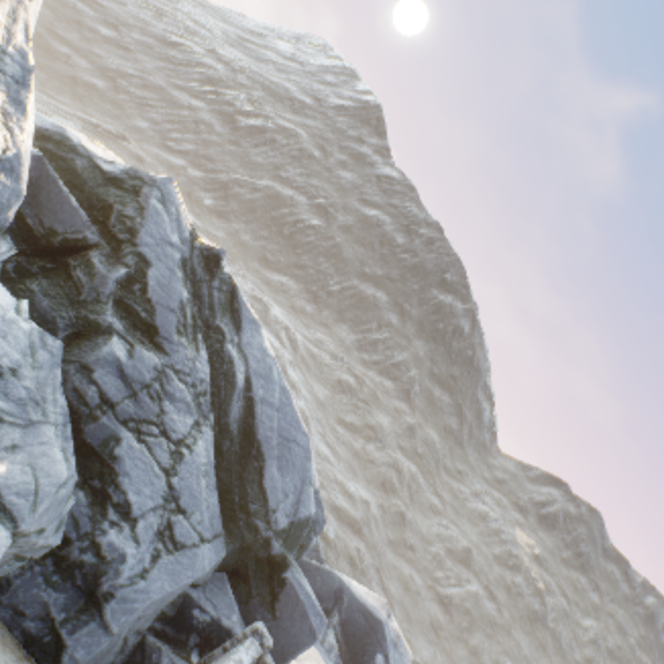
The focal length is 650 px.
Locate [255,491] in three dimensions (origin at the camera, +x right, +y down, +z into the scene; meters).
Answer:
(-2.25, 4.61, 19.40)

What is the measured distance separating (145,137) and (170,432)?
228 feet

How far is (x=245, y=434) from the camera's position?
19832 millimetres

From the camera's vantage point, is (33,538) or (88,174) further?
(88,174)

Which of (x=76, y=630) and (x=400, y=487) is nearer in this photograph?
(x=76, y=630)

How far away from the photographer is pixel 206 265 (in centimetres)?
2028

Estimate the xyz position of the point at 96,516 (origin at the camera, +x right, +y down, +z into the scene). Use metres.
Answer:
(-4.96, 3.83, 14.02)

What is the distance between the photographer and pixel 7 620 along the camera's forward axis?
12991 mm

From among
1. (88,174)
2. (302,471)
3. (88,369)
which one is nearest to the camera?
(88,369)

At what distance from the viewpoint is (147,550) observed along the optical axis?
1448cm

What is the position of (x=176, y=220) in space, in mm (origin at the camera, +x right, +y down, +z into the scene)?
(-4591, -3307, 18974)

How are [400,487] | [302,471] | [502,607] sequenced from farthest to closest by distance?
[502,607], [400,487], [302,471]

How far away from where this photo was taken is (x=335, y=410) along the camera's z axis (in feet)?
224

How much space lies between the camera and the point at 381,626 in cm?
2621

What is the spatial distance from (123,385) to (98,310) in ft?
7.06

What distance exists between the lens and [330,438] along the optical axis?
61805mm

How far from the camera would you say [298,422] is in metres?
22.2

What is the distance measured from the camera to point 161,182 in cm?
1895

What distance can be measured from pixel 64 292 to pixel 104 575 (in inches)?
274

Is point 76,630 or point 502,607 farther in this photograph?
point 502,607

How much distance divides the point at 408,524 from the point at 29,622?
5614 centimetres

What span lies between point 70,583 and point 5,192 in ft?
26.0

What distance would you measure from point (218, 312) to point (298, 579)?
8280 mm
